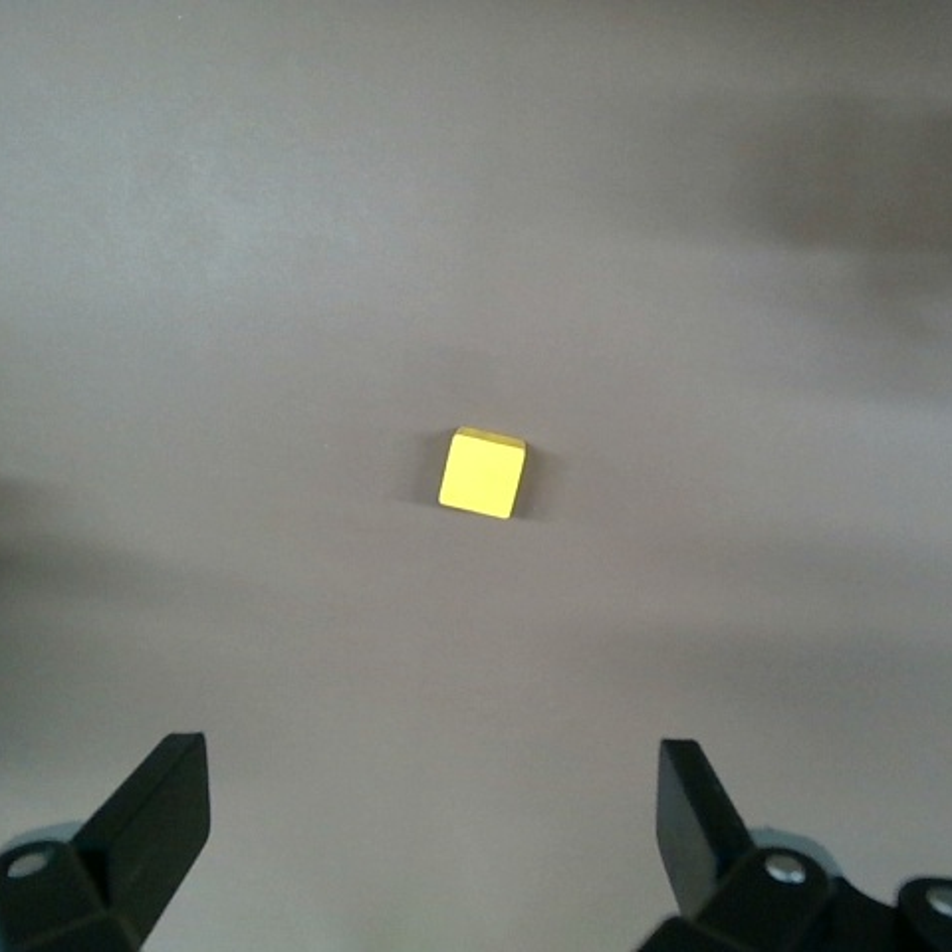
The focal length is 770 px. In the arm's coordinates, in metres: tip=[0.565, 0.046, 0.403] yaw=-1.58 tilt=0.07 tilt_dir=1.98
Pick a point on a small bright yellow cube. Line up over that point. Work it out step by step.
Small bright yellow cube: at (482, 461)
Spot straight below the gripper: (503, 490)
Offset right in the picture ≈ -0.014 m
Offset up in the picture ≈ 0.020 m
Picture right, in the arm's axes = (cos(yaw), sin(yaw)) = (cos(-1.58), sin(-1.58)) = (-0.009, -1.000)
Picture up, in the arm's axes = (-sin(yaw), cos(yaw)) = (1.000, -0.009)
Move = offset right × picture right + offset up × picture up = -0.014 × (-0.009, -1.000) + 0.020 × (1.000, -0.009) = (0.020, 0.014) m
Goal = tip + move = (0.565, 0.046) + (0.020, 0.014) = (0.585, 0.060) m
Length of the move = √(0.020² + 0.014²) = 0.024 m
Lined up to begin with (within 0.02 m)? 0.024 ≥ 0.02, so no
